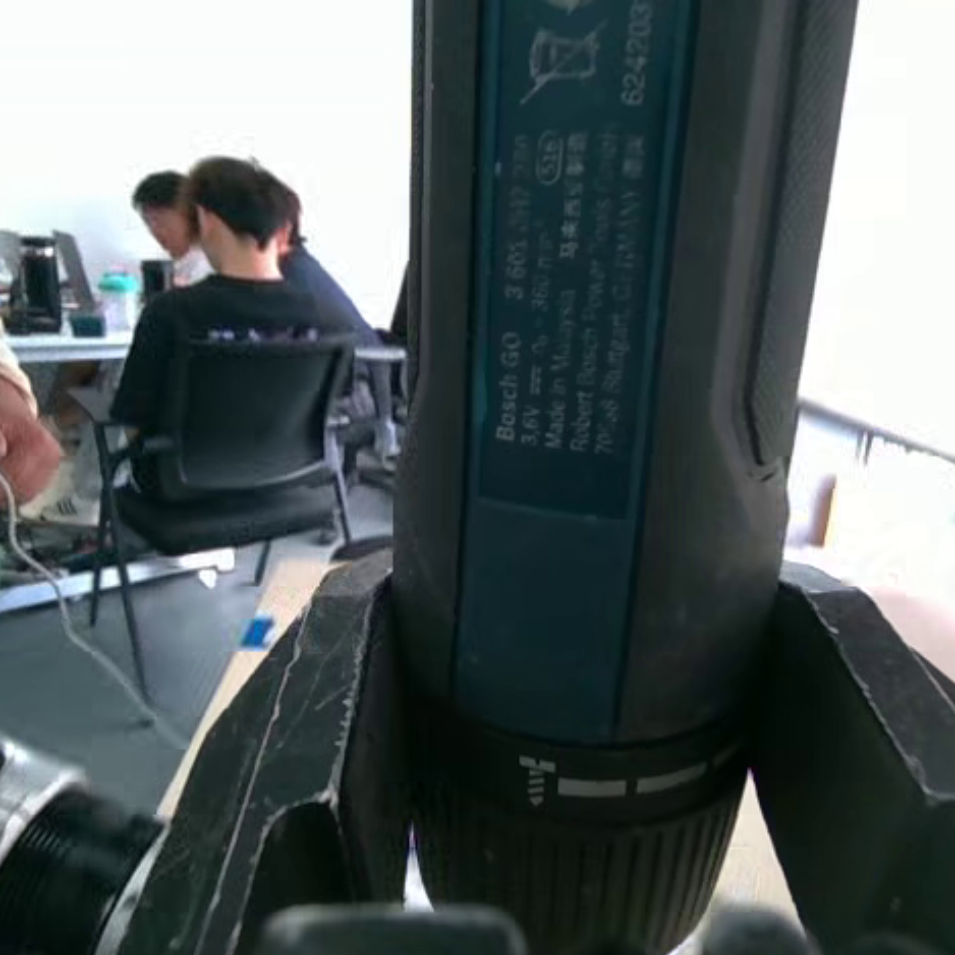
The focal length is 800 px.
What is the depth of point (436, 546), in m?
0.071
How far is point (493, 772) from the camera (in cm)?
7.6
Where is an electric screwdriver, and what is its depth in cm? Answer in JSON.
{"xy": [626, 178], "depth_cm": 5.8}
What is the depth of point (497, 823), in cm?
7.8
